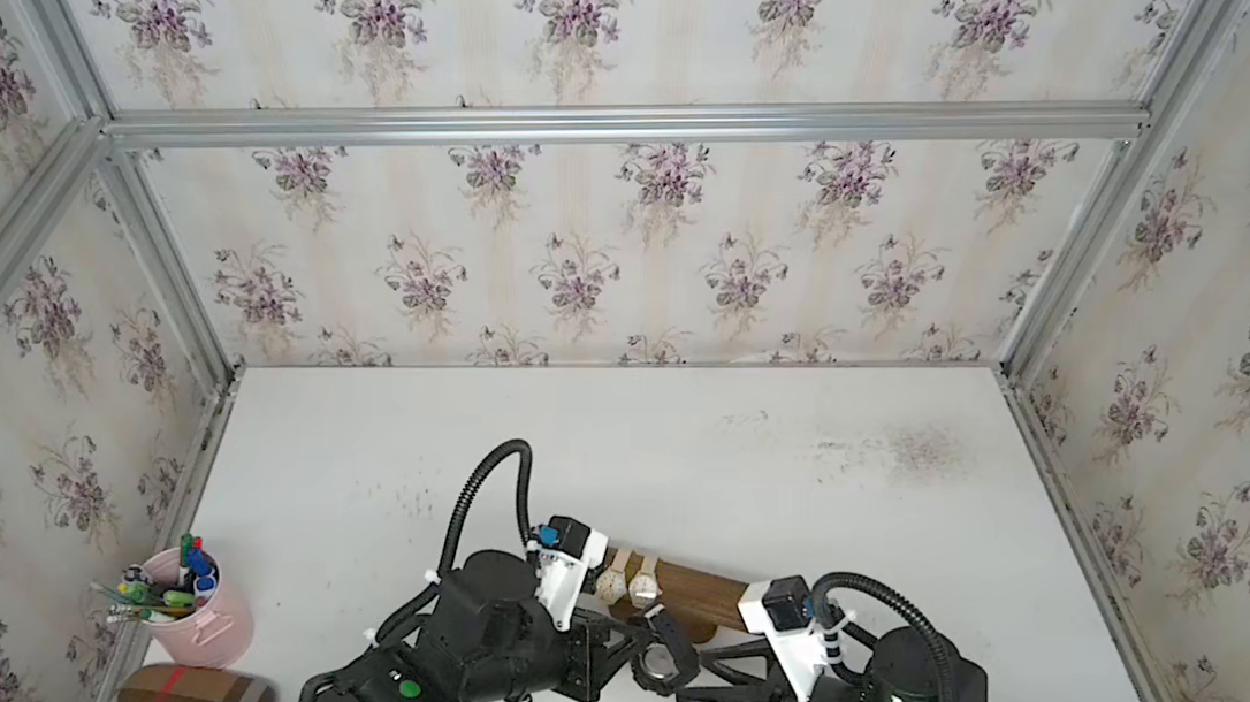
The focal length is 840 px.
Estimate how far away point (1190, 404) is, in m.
0.96
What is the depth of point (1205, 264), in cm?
91.7
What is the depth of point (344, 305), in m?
1.17
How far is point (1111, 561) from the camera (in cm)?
106.8
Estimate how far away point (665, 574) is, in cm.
90.6
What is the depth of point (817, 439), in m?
1.14
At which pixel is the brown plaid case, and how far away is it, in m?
(190, 696), 0.866 m
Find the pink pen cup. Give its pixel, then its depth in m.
(181, 594), 0.842 m
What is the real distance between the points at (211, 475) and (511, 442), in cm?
65.2
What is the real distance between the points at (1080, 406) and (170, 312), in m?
1.23
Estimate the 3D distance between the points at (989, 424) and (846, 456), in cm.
21.9
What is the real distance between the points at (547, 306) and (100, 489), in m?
0.60
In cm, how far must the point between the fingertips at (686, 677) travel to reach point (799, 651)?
11.6
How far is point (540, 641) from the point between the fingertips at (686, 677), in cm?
12.8
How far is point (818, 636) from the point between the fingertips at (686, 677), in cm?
13.2
